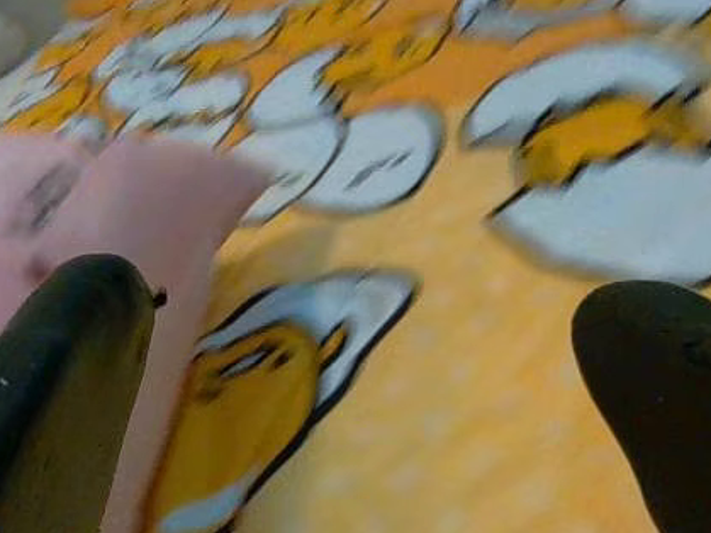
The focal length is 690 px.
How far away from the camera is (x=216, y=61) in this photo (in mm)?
758

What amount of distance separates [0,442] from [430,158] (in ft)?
1.287

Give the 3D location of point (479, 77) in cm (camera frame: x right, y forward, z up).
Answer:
(8.8, 50.4, 13.5)

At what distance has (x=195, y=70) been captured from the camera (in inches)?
29.97

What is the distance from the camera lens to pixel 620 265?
0.312 metres

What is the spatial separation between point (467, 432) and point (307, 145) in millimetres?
297

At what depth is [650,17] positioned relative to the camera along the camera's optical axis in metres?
0.486

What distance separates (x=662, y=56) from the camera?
0.438 m

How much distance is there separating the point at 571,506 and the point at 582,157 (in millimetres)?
207

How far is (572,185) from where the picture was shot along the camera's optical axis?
366 mm

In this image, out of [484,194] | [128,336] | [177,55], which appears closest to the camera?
[128,336]

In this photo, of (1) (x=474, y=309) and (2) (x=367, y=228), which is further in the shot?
(2) (x=367, y=228)

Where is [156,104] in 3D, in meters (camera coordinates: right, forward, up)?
(-0.206, 0.709, 0.167)

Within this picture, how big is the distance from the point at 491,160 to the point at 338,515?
231 millimetres

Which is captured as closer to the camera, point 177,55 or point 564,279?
point 564,279

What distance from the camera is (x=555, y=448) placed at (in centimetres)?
25.4

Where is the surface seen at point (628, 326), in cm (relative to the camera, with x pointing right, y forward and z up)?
(3.5, 9.3, -0.8)

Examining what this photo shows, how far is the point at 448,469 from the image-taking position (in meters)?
0.261

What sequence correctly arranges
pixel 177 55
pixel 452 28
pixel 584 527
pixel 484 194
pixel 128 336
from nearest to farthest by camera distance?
1. pixel 128 336
2. pixel 584 527
3. pixel 484 194
4. pixel 452 28
5. pixel 177 55

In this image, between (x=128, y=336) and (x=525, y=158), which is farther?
(x=525, y=158)

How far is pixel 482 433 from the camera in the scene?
268 millimetres

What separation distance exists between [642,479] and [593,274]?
23.1cm

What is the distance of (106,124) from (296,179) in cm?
33.4
